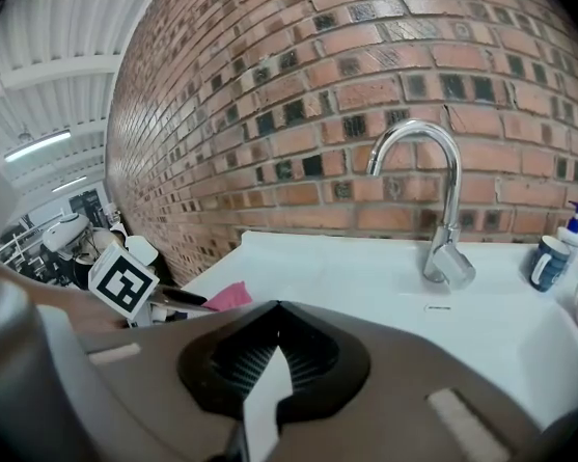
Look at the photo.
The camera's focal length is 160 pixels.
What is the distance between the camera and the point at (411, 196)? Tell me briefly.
The camera is 257mm from the point at (411, 196).

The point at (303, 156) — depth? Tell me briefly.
Estimated at 324mm.

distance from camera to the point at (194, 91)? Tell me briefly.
Around 360mm.

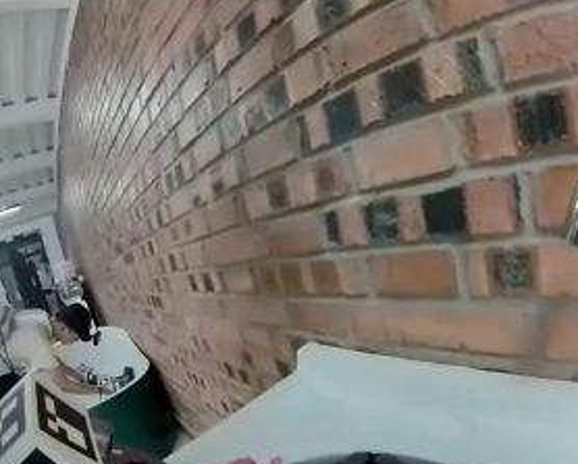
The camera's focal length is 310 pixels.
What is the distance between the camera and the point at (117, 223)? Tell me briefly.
The camera is 1372mm from the point at (117, 223).

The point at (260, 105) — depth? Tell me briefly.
Estimated at 450mm.

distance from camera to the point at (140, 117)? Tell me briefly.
Around 859mm.

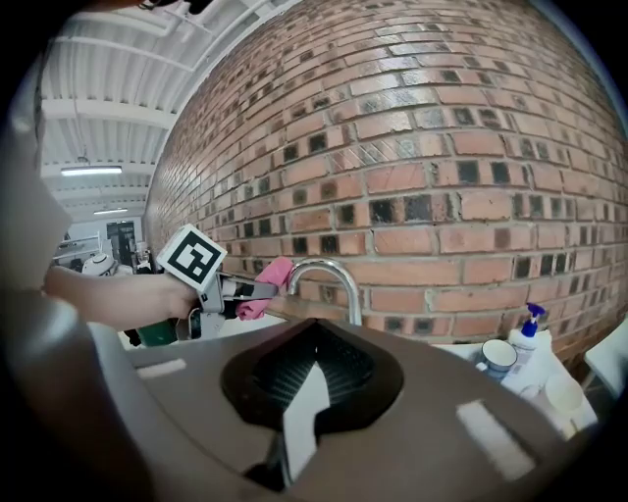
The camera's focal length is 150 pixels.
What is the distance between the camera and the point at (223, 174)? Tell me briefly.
The camera is 492mm from the point at (223, 174).

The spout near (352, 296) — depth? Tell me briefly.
Estimated at 240mm.

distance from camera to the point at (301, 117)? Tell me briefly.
Around 309mm.

